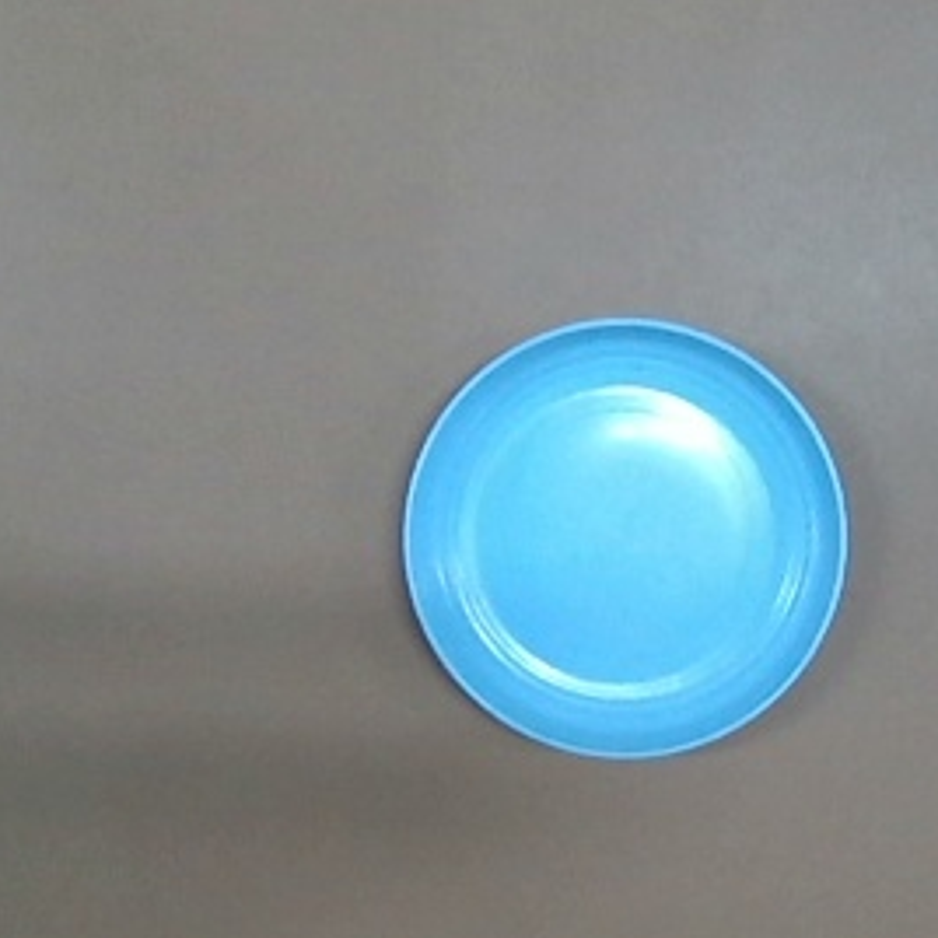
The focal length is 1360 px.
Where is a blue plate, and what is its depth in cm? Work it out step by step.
Position in the image: (628, 523)
Endpoints: (407, 539), (845, 539)
Size in the image = 845 − 407 = 438 px
Real size ≈ 19.6 cm
Depth = focal length × real size / size in the image = 1360 × 19.6 / 438 = 60.9 cm
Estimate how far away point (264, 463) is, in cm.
63.1
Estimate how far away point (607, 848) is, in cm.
63.7
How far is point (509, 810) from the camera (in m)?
0.637
